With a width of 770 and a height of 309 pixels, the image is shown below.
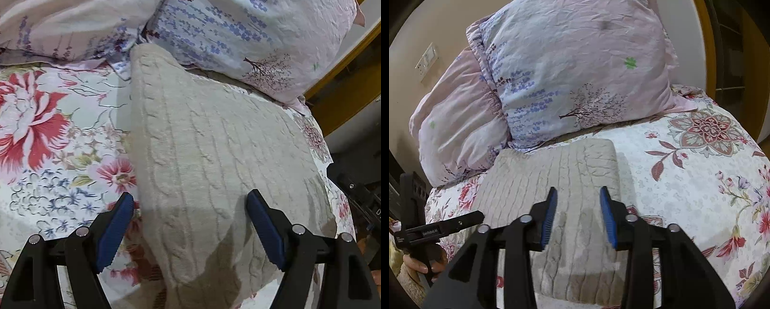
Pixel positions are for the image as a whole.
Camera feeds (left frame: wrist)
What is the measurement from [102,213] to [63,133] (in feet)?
0.285

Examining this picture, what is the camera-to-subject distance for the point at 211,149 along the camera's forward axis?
12.5 centimetres

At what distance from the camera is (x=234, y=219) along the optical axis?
109 millimetres

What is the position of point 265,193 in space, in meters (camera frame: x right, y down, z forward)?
(0.059, 0.031, 0.135)

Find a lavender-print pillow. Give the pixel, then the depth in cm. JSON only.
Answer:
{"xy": [251, 18], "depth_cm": 19.2}

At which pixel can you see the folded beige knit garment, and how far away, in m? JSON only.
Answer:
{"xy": [221, 167], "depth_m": 0.122}

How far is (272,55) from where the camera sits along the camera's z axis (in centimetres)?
25.5

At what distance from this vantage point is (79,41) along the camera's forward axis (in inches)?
5.23

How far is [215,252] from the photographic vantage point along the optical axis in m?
0.097

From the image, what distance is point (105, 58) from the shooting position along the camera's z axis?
0.568ft

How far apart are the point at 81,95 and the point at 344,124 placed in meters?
1.793

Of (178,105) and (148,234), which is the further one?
(178,105)

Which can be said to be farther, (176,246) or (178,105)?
(178,105)

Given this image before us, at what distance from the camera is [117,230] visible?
8.2 cm

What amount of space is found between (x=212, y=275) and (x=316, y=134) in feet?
1.712

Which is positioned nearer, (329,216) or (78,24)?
(78,24)

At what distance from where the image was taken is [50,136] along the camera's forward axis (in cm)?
11.8

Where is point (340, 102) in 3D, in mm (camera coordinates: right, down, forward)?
(1267, -420, 1114)

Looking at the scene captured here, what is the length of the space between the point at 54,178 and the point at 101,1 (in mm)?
163

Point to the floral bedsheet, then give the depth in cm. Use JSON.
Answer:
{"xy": [43, 137], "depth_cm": 11.4}
